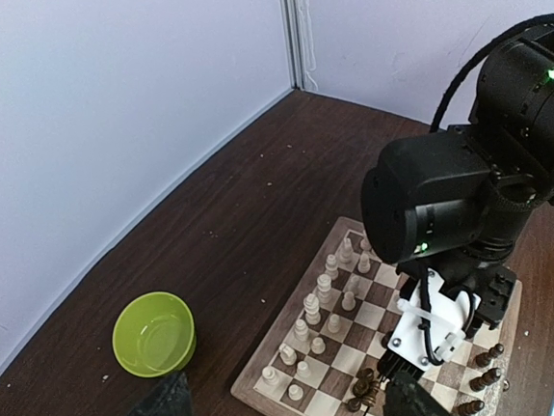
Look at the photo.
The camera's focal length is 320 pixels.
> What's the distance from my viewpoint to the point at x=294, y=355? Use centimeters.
32.7 centimeters
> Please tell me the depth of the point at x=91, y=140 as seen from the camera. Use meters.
0.461 meters
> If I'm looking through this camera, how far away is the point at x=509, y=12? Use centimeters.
42.6 centimeters
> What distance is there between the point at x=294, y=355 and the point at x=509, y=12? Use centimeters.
68.1 centimeters
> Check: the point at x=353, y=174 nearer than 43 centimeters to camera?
Nope
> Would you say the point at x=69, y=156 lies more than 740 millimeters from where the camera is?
Nope
